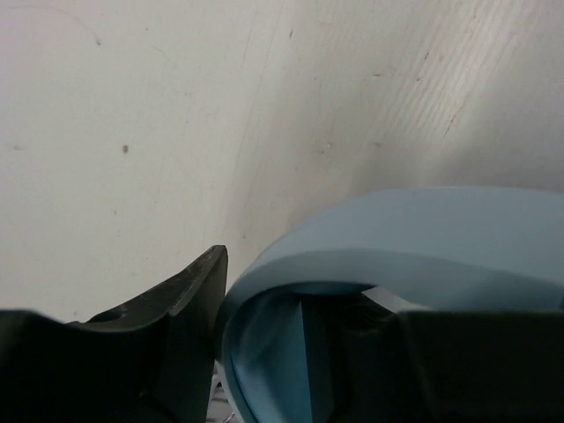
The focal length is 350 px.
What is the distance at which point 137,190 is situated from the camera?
0.836 feet

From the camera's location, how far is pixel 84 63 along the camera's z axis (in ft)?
0.813

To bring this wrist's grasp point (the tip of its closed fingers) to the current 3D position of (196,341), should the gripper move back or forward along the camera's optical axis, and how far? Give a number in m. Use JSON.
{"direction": "back", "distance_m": 0.054}

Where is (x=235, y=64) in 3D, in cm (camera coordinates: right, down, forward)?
(-2.1, -8.1, 18.6)

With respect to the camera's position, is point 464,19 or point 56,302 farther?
point 56,302

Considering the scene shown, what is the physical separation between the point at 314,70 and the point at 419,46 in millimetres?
47

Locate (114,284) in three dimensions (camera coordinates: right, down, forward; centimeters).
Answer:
(-14.3, 6.1, 30.4)

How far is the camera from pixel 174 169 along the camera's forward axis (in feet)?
0.752

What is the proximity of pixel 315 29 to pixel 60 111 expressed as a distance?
22.6 cm

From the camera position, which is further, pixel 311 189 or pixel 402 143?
pixel 311 189

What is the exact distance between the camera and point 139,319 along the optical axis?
0.070 metres

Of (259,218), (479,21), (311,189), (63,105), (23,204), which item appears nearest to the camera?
(479,21)

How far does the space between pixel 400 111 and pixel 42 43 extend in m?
0.278

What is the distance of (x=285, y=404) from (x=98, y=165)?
0.745 feet

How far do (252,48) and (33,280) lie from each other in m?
0.373

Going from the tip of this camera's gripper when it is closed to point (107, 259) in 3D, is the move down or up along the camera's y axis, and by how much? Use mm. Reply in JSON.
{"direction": "down", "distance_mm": 22}

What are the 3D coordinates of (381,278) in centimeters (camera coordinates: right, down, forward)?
(2.6, 1.5, 8.3)

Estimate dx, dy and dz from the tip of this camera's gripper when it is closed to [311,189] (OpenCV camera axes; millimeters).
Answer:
(24, -30, 33)

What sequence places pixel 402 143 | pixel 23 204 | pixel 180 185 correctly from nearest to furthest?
pixel 402 143 → pixel 180 185 → pixel 23 204

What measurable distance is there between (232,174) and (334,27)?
0.311ft

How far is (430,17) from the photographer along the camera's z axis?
136 mm

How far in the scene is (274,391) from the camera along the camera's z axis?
0.138 metres

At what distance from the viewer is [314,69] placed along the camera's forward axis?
0.165 meters

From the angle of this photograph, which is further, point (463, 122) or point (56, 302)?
point (56, 302)

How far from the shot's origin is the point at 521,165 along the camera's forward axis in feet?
0.437

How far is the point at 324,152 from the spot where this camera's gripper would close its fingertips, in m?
0.061

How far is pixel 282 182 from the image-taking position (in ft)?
0.624
